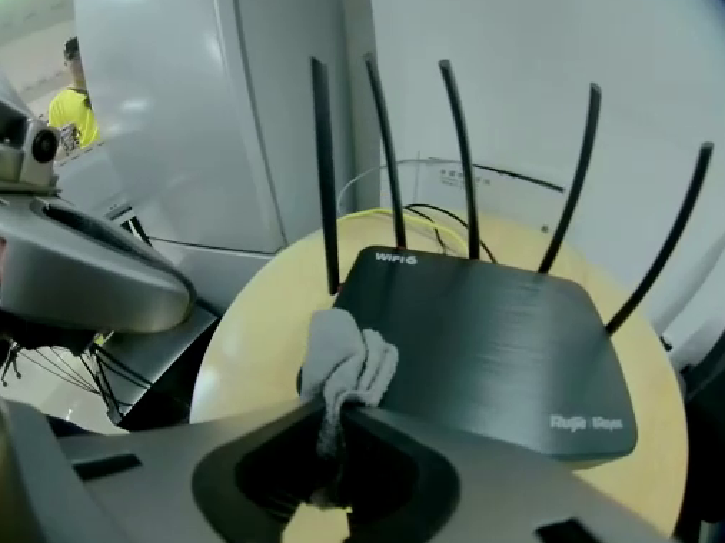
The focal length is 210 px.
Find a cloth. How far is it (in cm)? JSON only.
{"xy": [348, 357], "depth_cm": 12.2}
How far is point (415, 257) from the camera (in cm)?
20.6
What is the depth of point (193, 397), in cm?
16.3
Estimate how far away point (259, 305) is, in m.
0.24
